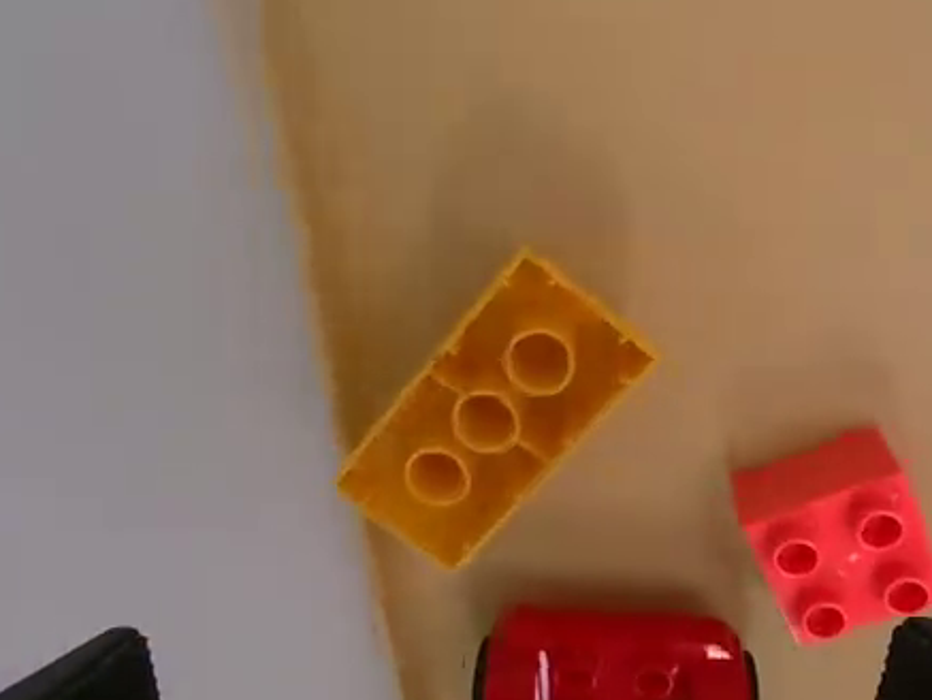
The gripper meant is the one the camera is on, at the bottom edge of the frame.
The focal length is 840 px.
Along the gripper's pointing direction, how far is the fingertip plane from the orange-yellow brick seen at (497,410)? Roughly is fine. Say it as you would aloud.
Three inches.
